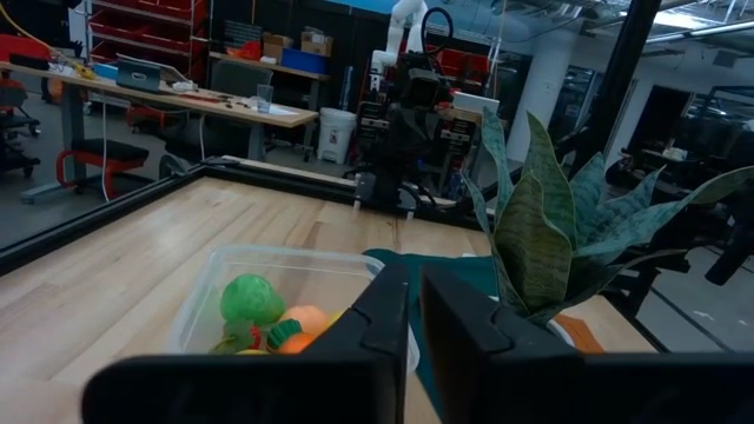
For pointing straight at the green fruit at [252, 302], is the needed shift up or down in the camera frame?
down
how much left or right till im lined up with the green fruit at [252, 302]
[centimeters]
left by 12.4
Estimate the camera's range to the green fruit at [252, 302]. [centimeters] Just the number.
33.8
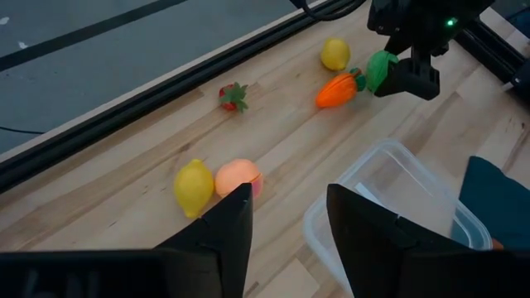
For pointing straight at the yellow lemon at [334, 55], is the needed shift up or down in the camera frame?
up
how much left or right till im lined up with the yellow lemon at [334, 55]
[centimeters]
right by 9.1
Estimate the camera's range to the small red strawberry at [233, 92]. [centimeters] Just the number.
34.7
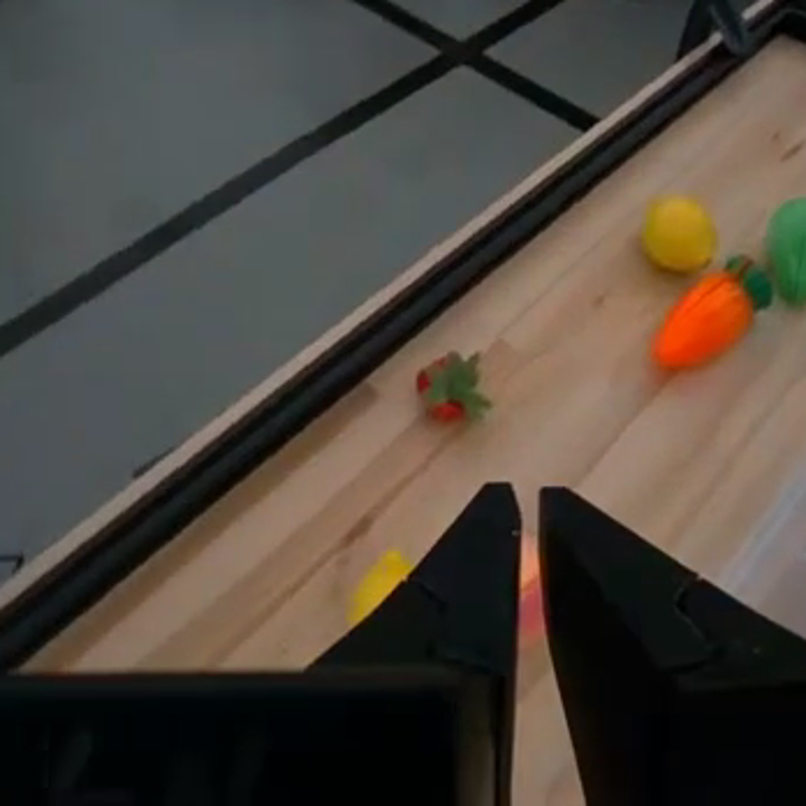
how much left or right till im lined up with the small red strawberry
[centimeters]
left by 1.6
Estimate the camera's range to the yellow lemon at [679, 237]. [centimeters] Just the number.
46.2
